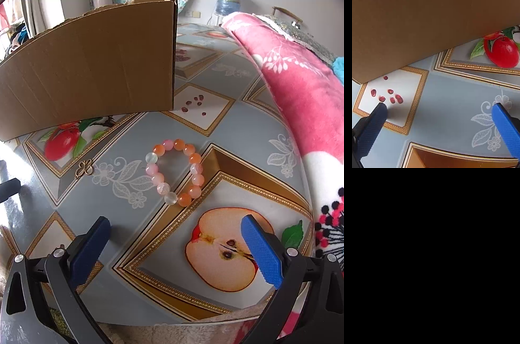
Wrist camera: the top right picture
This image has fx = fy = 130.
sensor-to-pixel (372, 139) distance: 8.0 cm
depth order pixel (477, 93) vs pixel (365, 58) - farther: pixel (477, 93)
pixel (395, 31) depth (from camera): 8.2 cm
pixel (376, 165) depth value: 9.7 cm
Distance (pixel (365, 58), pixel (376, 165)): 10.1 cm
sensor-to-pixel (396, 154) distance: 10.2 cm
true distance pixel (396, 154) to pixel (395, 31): 10.4 cm
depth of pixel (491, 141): 10.3 cm
